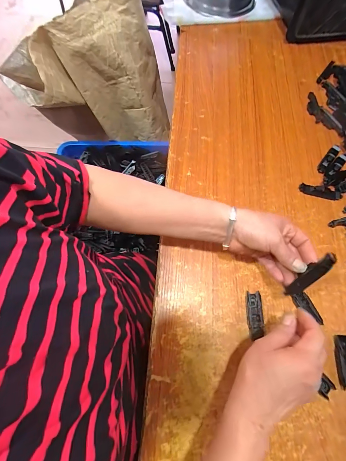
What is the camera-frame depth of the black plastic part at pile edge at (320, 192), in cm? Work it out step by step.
Edge pixels: (299, 186), (342, 196)
Physical size across the line of sight ≈ 8.4 cm
Size in pixels = √((342 - 299)² + (196 - 186)²) = 44 px
Focal length ≈ 240 px
Distance from the camera = focal length · physical size / size in pixels = 240 · 8.4 / 44 = 45.8 cm
